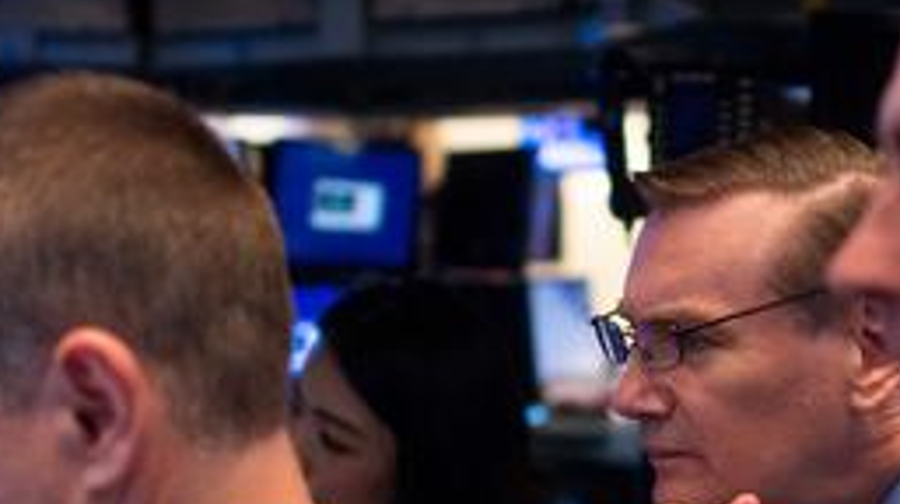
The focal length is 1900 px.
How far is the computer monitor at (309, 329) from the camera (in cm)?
472.3
